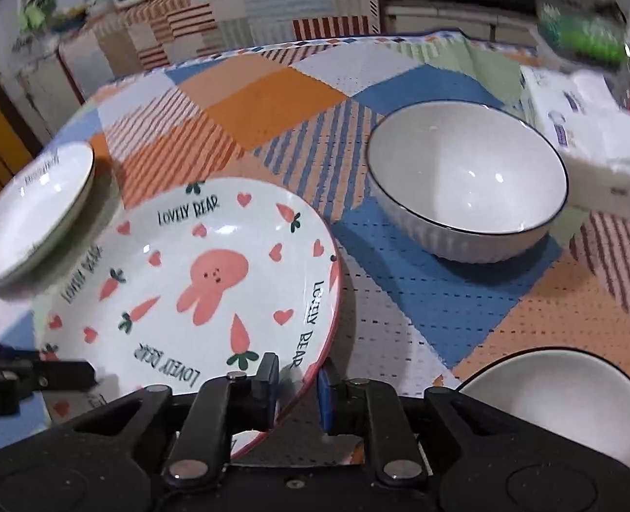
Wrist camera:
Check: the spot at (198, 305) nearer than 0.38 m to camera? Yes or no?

yes

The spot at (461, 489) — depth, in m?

That's 0.047 m.

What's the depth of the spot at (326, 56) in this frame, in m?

Roughly 0.419 m.

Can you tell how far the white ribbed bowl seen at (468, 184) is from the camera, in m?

Looks like 0.228 m.

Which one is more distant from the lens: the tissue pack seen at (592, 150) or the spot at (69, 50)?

The spot at (69, 50) lies farther out.

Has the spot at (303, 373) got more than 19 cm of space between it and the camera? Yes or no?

no

